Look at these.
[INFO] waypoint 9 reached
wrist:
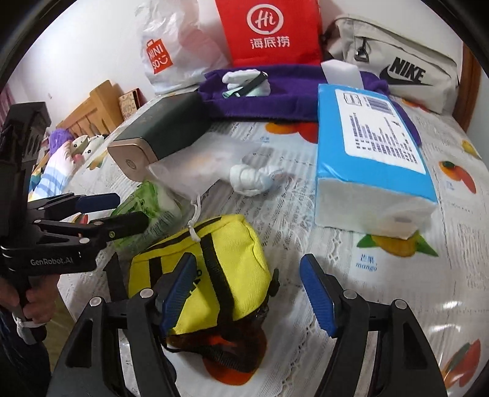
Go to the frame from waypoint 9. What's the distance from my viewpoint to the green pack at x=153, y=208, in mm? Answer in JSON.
{"result_mm": 147}
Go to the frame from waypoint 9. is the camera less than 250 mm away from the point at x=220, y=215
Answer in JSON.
{"result": true}
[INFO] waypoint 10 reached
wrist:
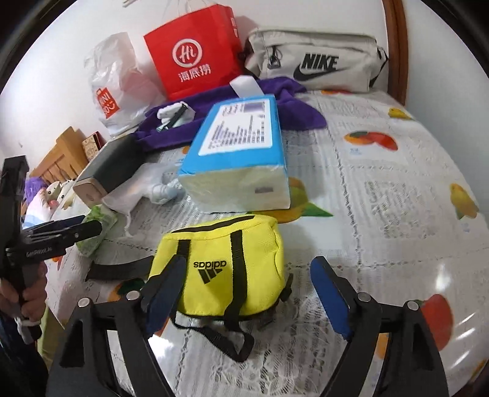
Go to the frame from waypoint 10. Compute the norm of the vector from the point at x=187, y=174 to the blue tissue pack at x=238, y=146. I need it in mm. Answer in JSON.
{"result_mm": 48}
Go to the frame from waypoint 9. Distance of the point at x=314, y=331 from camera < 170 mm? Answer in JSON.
{"result": true}
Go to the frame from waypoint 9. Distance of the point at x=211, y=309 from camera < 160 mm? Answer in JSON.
{"result": true}
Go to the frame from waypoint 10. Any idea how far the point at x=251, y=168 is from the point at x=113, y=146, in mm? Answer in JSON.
{"result_mm": 263}
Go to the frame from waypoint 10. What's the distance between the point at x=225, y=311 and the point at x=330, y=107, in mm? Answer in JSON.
{"result_mm": 367}
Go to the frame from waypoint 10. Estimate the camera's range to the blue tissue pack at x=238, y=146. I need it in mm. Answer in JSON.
{"result_mm": 149}
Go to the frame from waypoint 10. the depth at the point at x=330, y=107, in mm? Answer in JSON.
{"result_mm": 300}
